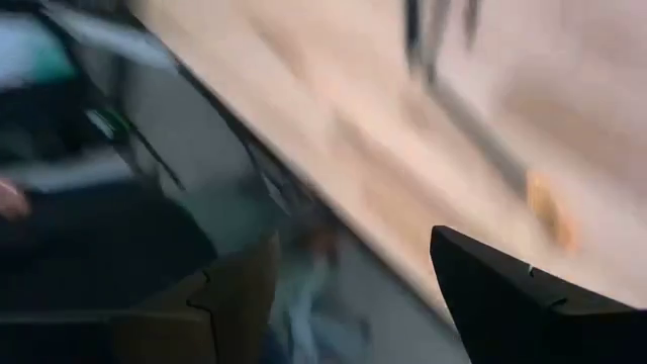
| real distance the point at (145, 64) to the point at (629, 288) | 0.68 metres |
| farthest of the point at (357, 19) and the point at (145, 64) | the point at (145, 64) |
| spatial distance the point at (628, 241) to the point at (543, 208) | 0.05 metres |
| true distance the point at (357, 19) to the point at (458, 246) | 0.27 metres |
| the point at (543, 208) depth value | 0.25 metres |
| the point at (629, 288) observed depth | 0.23 metres |
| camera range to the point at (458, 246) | 0.09 metres |
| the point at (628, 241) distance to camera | 0.22 metres |
